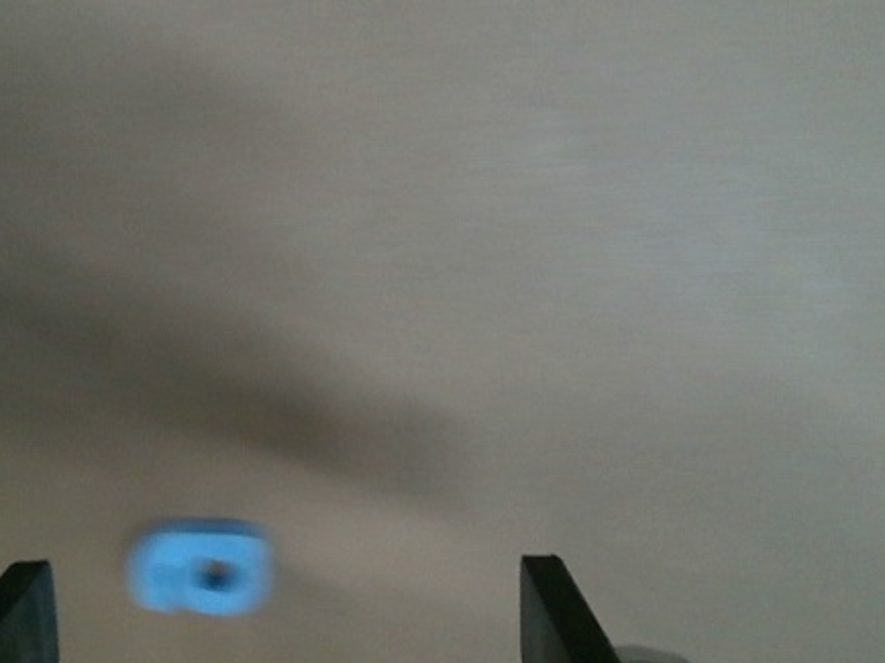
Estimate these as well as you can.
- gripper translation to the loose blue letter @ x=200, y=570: 0.03 m left, 0.02 m down and 0.04 m forward
